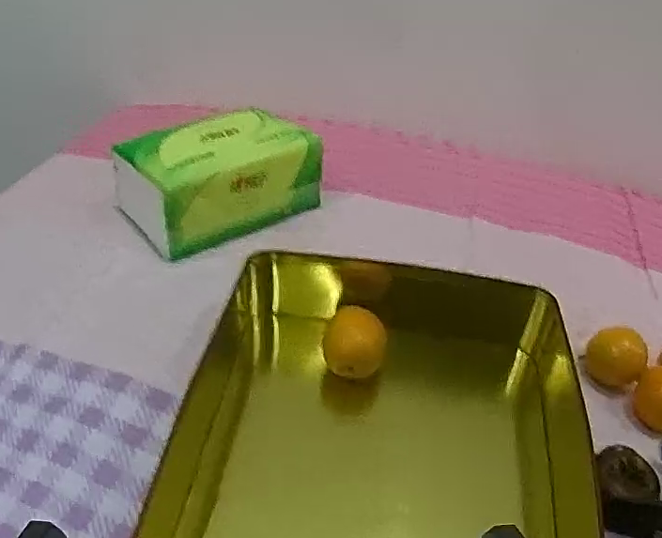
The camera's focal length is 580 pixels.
[request] Tell me the distance from the viewpoint to point column 336, row 319.
A. 333 mm
B. 484 mm
[reply] A
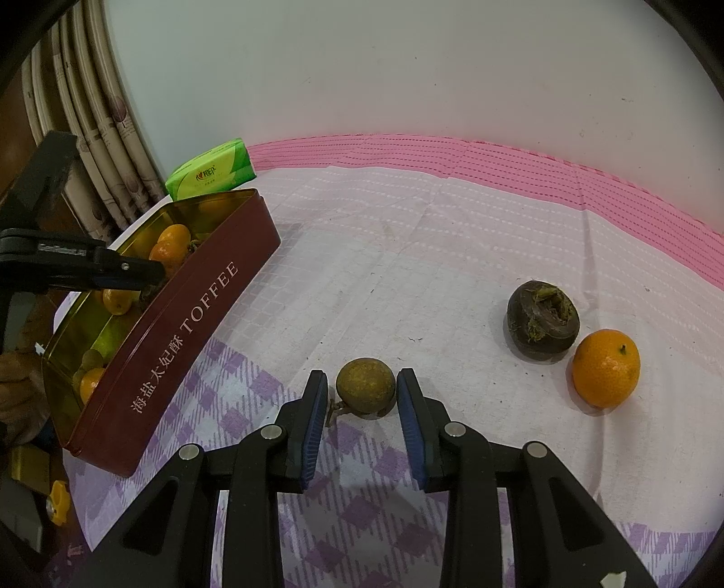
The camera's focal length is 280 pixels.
[request] Tell me the distance from the viewpoint to point column 184, row 127.
A. 353 mm
B. 645 mm
[reply] B
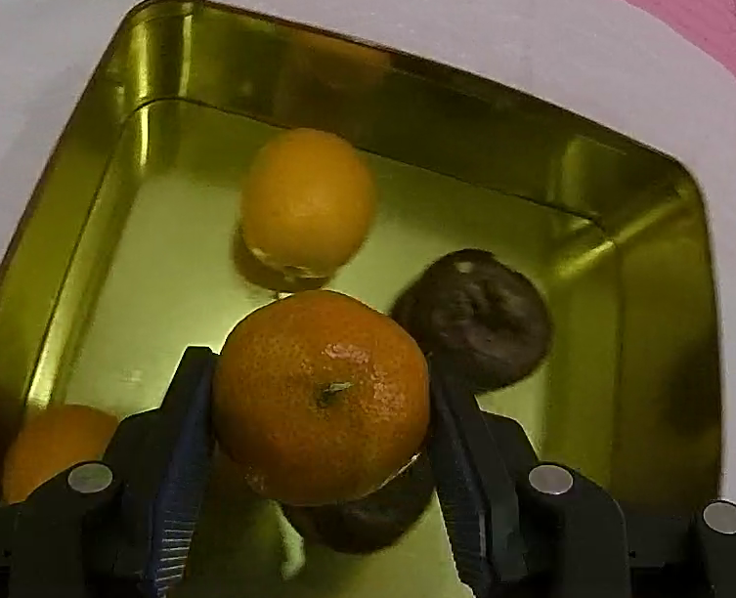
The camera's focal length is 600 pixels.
[request] Tell me the distance from the viewpoint to point column 193, row 228.
A. 123 mm
B. 84 mm
C. 264 mm
D. 180 mm
[reply] D
